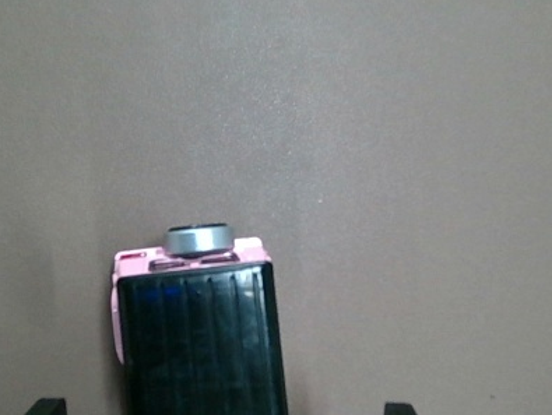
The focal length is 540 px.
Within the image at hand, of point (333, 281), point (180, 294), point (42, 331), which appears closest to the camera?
point (180, 294)

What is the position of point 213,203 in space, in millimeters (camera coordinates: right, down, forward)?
(-23, -1, 196)

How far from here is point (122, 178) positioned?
190 millimetres

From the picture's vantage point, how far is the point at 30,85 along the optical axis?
186 mm

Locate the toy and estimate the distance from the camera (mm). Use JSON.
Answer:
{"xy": [204, 398], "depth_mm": 157}

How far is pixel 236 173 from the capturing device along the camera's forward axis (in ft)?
0.653

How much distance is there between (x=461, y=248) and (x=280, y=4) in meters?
0.118

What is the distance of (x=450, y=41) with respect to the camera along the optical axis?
0.220 meters

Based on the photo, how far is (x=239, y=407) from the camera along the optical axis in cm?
15.8

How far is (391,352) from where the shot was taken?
20.7cm

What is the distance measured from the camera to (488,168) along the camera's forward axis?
0.723 ft

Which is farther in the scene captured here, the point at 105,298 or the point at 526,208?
the point at 526,208

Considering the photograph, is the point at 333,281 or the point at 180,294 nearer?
the point at 180,294

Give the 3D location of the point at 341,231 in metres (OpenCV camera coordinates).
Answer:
(0.025, 0.009, 0.206)

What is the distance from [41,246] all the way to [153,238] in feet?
0.124

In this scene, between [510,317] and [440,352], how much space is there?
0.110 ft

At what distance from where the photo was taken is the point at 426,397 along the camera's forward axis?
8.20 inches

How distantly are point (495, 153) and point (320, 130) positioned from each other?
74 millimetres
